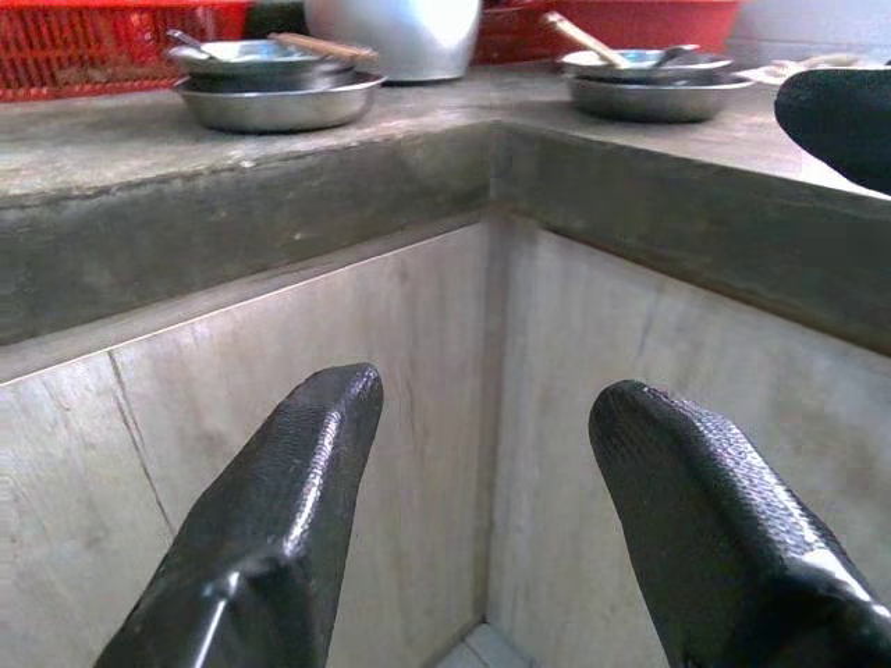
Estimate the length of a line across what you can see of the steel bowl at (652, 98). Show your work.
Real span ≈ 13.0 cm
Opposite edges: (573, 100), (730, 97)
Span in the image = √((730 - 573)² + (100 - 97)²) = 157 px
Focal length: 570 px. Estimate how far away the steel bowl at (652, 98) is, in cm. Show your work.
Depth = focal length × real span / span in the image = 570 × 13.0 / 157 = 47.2 cm
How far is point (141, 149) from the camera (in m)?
0.390
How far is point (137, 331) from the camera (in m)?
0.360
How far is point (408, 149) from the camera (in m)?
0.446
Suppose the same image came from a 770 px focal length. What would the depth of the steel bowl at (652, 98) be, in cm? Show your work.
Depth = focal length × real span / span in the image = 770 × 13.0 / 157 = 63.8 cm
